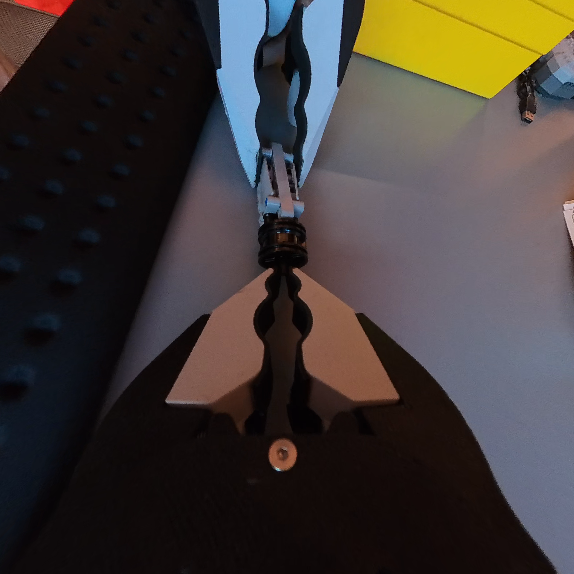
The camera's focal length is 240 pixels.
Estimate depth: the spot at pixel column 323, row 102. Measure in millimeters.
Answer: 153 mm
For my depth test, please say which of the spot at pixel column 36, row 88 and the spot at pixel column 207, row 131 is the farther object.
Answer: The spot at pixel column 207, row 131
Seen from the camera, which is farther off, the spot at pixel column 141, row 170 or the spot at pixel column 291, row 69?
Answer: The spot at pixel column 291, row 69
